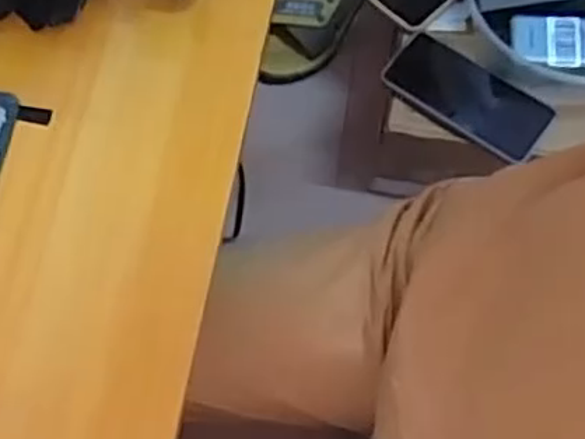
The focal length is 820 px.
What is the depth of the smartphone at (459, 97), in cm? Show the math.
Opposite edges: (392, 56), (537, 142)
Real size parallel to the image plane ≈ 16.9 cm
Apparent size = √((537 − 392)² + (142 − 56)²) = 169 px
Distance from the camera = focal length × real size ÷ apparent size = 820 × 16.9 ÷ 169 = 82.0 cm
